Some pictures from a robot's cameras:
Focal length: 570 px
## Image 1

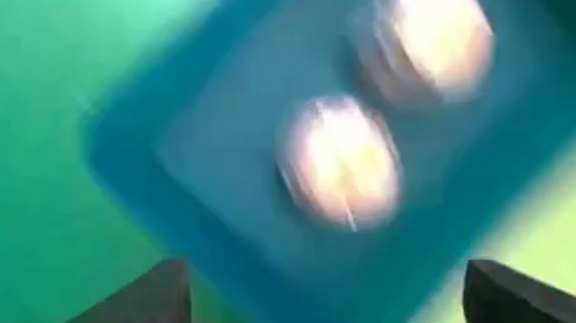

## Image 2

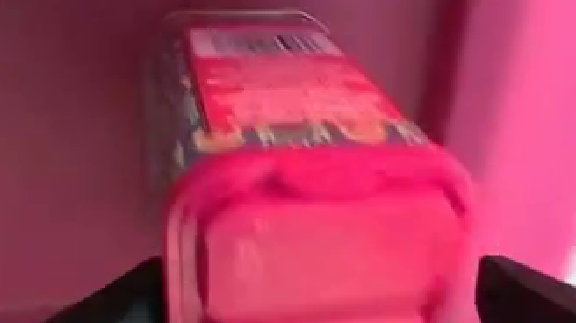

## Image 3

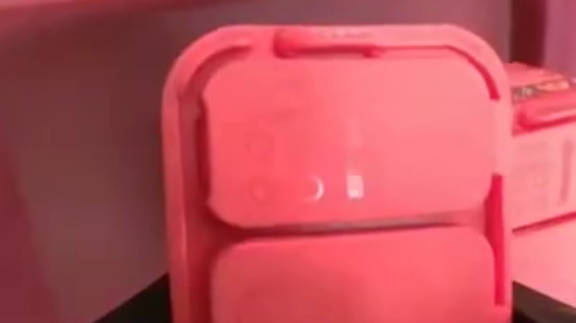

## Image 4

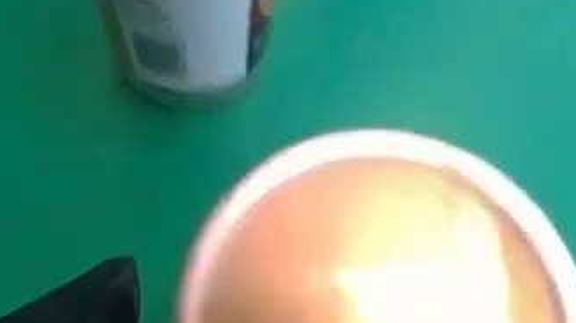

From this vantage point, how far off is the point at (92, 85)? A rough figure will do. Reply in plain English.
Its depth is about 21 centimetres.
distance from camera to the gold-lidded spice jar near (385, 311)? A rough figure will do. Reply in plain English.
Depth: 8 centimetres.
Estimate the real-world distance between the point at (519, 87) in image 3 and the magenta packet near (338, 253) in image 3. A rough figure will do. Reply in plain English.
That's roughly 8 centimetres.
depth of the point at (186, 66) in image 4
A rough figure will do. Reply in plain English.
17 centimetres, roughly.
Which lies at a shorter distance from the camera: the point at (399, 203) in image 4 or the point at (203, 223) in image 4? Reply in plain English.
The point at (399, 203) in image 4 sits closer.
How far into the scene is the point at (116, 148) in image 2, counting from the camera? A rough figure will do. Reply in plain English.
Approximately 16 centimetres.
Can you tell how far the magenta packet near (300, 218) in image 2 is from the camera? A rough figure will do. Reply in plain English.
8 centimetres or so.
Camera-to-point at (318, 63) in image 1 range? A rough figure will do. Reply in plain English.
Close to 25 centimetres.
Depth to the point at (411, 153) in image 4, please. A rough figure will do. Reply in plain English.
8 centimetres.
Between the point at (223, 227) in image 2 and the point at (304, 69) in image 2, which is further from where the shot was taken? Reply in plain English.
Looks like the point at (304, 69) in image 2.
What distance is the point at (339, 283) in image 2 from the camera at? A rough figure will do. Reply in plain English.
Close to 8 centimetres.
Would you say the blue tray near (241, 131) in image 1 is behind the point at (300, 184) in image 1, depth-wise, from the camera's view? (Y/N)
Y
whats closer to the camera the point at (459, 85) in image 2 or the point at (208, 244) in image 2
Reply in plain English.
The point at (208, 244) in image 2, by the look of it.
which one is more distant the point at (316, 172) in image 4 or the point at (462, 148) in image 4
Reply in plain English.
The point at (462, 148) in image 4 is deeper.
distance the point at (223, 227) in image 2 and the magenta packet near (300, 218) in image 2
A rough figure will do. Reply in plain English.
Somewhere around 1 centimetre.
